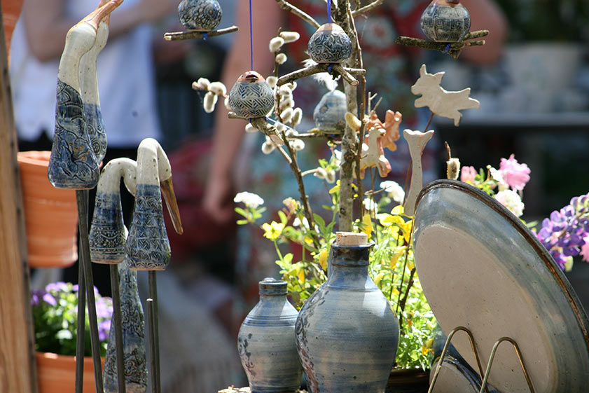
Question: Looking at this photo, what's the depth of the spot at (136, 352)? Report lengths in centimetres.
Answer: 132.4 cm

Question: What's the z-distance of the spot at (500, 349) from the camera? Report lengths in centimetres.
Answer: 114.3 cm

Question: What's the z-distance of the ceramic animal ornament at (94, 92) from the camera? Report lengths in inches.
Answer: 48.9 in

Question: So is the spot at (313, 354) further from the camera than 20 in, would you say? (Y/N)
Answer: Y

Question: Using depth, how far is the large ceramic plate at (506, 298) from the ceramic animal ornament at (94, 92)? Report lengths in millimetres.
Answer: 485 mm

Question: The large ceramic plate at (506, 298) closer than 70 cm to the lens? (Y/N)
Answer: N

